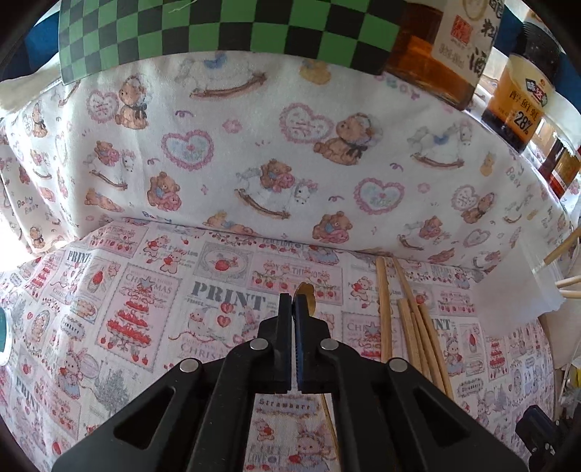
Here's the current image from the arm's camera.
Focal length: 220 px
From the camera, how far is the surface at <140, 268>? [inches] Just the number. 5.9
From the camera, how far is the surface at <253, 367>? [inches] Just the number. 2.7
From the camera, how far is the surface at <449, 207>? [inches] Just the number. 5.6
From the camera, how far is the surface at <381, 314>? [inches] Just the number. 6.4
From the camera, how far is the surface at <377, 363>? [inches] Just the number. 2.7
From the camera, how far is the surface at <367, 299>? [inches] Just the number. 6.7
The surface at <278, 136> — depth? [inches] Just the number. 4.6
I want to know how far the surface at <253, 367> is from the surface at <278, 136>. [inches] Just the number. 4.5
